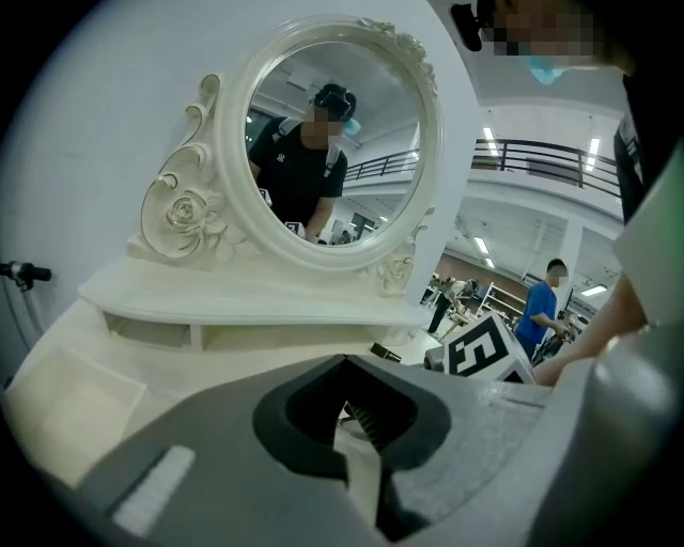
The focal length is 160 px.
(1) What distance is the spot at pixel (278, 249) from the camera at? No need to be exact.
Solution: Approx. 27cm
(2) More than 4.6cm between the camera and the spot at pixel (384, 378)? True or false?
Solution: True
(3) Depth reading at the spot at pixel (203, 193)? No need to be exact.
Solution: Approx. 18cm
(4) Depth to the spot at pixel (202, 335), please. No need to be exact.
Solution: Approx. 18cm
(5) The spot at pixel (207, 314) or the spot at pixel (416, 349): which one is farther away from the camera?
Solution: The spot at pixel (416, 349)
